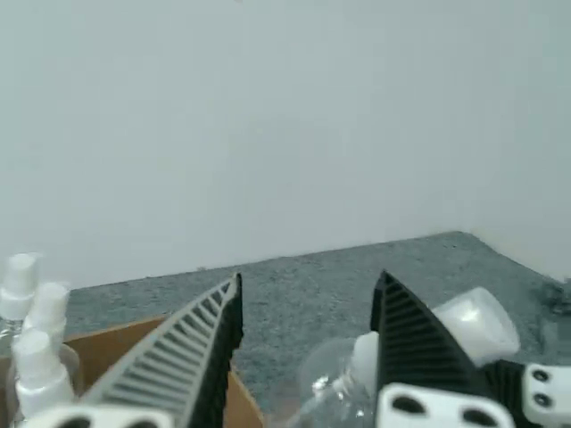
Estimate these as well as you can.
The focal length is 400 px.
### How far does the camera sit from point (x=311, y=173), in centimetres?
55.9

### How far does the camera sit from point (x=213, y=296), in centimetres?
11.6

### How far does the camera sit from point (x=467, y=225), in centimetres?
73.5

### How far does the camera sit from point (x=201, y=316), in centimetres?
10.6

